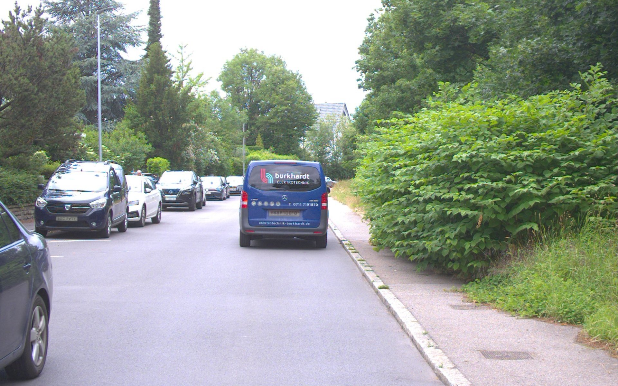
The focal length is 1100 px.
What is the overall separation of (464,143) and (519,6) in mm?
9819

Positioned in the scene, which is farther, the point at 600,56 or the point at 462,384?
the point at 600,56

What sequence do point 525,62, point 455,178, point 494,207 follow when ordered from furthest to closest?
point 525,62, point 455,178, point 494,207

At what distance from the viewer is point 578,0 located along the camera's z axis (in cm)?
1853

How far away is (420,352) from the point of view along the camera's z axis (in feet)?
32.0

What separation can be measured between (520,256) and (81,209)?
13.9 meters

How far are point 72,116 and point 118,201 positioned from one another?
36.3ft

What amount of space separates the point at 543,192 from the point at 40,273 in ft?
24.1

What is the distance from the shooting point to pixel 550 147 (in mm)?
14266

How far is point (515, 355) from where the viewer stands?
30.3ft

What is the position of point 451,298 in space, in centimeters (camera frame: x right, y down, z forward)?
(176, 132, 1347)

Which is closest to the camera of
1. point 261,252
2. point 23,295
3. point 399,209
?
point 23,295

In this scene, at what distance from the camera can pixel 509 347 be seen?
31.6 feet

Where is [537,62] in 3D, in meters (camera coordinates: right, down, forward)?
(4.20, -2.29, 20.12)

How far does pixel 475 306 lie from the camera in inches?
497

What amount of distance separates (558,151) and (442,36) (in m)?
14.2

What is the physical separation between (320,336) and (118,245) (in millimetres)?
13344

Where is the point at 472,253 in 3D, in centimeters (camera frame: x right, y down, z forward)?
(212, 82, 1419)

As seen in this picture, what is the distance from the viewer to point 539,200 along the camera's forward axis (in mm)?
13406

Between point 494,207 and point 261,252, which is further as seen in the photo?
point 261,252

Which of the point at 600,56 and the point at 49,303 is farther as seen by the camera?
the point at 600,56

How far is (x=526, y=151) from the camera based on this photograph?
552 inches

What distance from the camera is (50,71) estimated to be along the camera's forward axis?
29453mm
